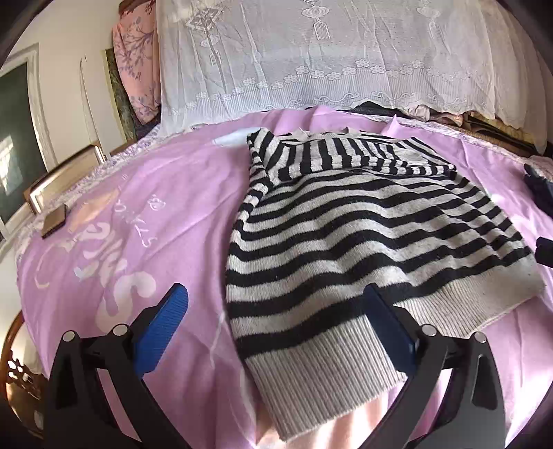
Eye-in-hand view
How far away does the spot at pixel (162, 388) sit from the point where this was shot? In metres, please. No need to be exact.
Estimated at 0.10 m.
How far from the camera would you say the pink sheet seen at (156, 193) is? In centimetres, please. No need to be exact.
The depth is 32 cm.
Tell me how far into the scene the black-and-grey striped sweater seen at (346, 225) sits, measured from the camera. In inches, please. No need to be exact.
7 in, roughly.
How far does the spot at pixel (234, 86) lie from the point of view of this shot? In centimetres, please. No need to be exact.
Maybe 73 cm.
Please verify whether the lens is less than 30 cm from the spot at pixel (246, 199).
yes
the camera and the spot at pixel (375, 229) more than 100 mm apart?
yes
